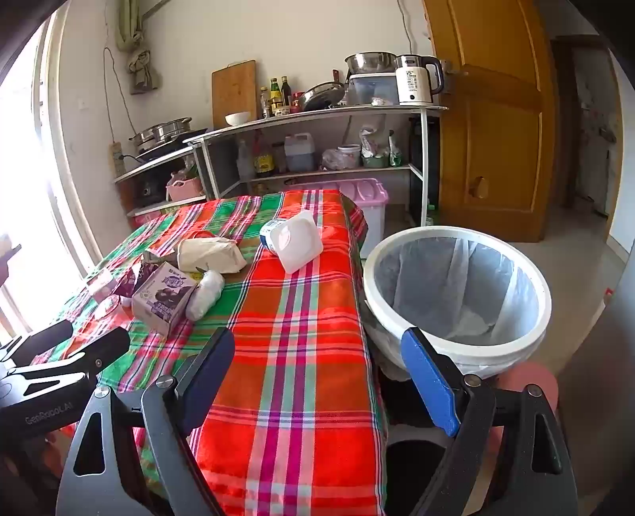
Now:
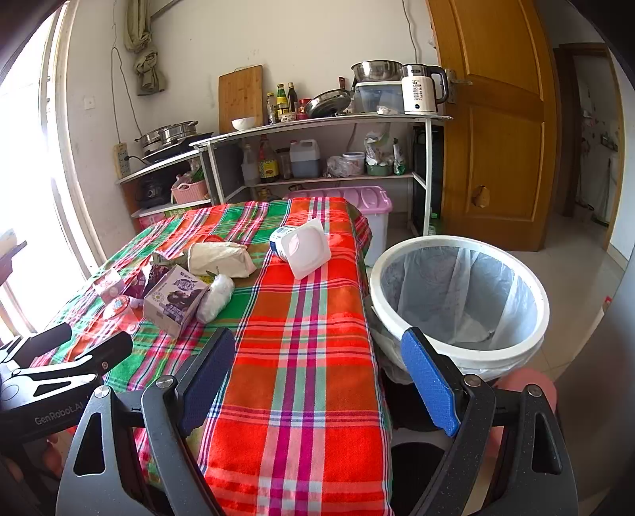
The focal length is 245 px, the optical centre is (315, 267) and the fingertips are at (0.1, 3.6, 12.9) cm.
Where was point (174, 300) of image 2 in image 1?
[162, 298]
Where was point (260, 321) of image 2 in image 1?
[250, 318]
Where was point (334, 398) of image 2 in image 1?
[324, 397]
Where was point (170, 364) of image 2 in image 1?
[160, 363]
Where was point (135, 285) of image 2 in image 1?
[125, 284]
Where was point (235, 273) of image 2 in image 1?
[225, 269]
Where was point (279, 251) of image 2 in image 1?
[269, 245]
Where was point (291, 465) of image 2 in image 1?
[280, 468]
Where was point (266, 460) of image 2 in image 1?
[253, 462]
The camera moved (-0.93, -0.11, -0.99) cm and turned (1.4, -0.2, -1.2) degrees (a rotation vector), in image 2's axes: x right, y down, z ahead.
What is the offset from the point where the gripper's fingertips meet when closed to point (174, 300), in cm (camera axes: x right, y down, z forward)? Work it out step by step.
Same point in image 1: (162, 298)
Lens distortion: too large to triangulate
Depth by eye ≈ 22.7 cm
Right of the camera ≈ -15.0 cm
Down from the camera ≈ 3.5 cm
From the fingertips = (right, down, depth) − fingertips = (-15.0, 3.5, 22.7) − (0.1, 3.6, 12.9) = (-15.1, -0.1, 9.8) cm
Is that point where the fingertips would close? no
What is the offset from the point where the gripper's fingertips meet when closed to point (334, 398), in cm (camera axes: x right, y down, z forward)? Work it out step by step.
Same point in image 1: (324, 397)
Lens distortion: too large to triangulate
Depth by eye ≈ 16.9 cm
Right of the camera ≈ 1.5 cm
Down from the camera ≈ 10.1 cm
From the fingertips = (right, down, depth) − fingertips = (1.5, 10.1, 16.9) − (0.1, 3.6, 12.9) = (1.4, 6.5, 4.0) cm
Is that point where the fingertips would close? no
